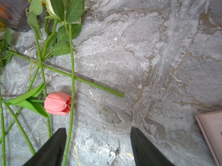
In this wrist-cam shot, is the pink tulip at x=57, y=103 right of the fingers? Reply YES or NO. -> NO
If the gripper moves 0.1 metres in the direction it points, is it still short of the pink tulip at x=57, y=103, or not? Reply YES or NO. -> NO
